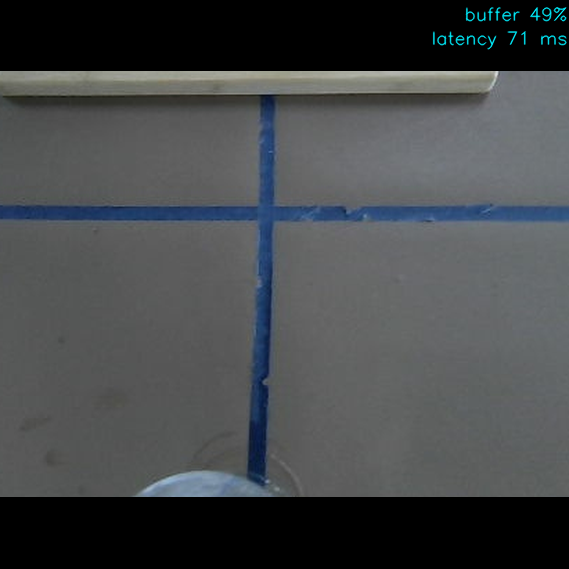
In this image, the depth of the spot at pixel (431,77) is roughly 40.5 cm.
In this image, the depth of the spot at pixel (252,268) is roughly 39.2 cm.
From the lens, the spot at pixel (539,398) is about 37.1 cm away.
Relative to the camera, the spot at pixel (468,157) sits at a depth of 40.8 cm.
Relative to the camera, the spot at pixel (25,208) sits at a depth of 40.5 cm.
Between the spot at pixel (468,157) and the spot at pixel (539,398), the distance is 14.9 cm.
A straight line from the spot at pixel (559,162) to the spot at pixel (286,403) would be 22.2 cm long.
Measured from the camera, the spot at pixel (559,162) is 40.5 cm away.
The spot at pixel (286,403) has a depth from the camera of 37.2 cm.
